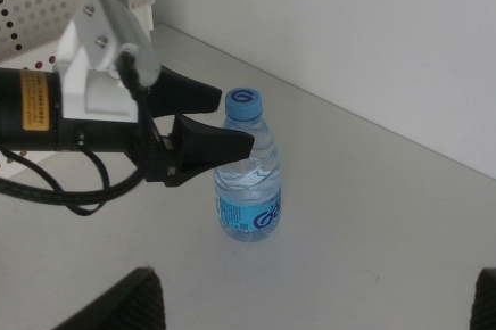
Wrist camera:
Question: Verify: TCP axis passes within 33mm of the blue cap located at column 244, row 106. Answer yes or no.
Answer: No.

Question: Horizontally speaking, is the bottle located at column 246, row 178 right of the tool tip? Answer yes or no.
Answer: No.

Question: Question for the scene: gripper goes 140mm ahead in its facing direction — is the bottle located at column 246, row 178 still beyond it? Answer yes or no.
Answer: Yes.

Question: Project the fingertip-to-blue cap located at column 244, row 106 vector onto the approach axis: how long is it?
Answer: About 327mm along the axis.

